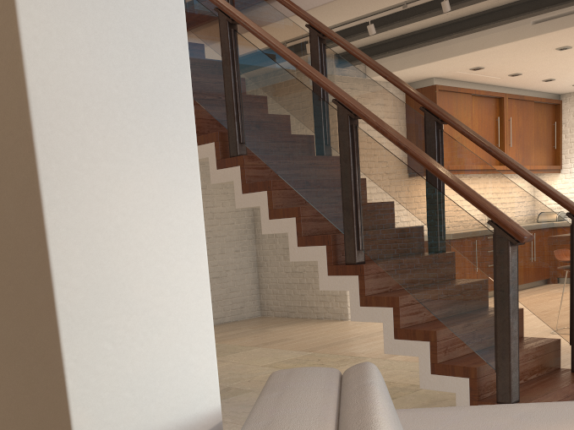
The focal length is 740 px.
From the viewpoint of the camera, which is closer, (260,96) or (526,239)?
(526,239)

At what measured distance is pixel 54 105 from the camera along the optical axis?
167 centimetres

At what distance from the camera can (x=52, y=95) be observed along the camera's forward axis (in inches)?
65.8

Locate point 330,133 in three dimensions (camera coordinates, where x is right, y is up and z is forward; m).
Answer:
(0.27, 0.48, 4.73)

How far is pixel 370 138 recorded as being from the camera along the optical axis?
4509 millimetres

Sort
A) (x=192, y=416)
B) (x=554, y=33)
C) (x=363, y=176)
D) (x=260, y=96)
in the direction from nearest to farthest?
1. (x=192, y=416)
2. (x=363, y=176)
3. (x=260, y=96)
4. (x=554, y=33)

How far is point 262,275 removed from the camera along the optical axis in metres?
9.92

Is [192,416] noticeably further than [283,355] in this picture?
No

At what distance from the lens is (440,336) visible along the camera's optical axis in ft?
13.7

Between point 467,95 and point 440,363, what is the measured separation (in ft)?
21.5

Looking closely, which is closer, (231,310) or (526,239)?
(526,239)

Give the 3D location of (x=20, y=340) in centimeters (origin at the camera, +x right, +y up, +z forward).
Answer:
(-65, -30, 176)

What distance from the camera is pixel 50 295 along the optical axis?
1.63m

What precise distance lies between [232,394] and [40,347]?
3.69 meters

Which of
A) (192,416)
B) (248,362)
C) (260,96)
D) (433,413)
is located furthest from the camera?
(248,362)

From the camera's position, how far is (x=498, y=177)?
16.1 ft

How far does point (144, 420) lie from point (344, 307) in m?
7.26

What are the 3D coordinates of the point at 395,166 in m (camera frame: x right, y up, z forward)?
(0.62, 0.26, 4.39)

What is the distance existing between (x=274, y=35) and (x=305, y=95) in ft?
5.26

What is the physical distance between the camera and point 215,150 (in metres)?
5.44

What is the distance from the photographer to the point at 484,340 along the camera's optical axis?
399 cm

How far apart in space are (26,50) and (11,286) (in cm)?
54

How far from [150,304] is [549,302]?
11.5 ft
